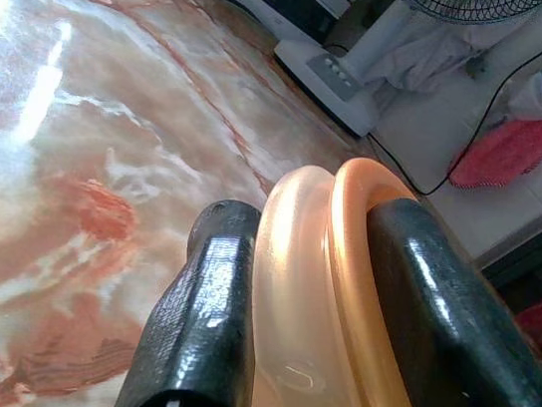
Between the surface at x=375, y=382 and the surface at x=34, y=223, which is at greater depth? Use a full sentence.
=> Out of the surface at x=375, y=382 and the surface at x=34, y=223, the one further from the camera is the surface at x=34, y=223.
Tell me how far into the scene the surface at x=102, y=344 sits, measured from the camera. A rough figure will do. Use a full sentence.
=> Seen from the camera, the surface at x=102, y=344 lies at a depth of 174 millimetres.
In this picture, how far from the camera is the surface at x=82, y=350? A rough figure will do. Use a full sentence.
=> The camera is separated from the surface at x=82, y=350 by 167 millimetres.
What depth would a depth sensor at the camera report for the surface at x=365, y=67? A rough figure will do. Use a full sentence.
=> The camera sees the surface at x=365, y=67 at a depth of 742 millimetres.
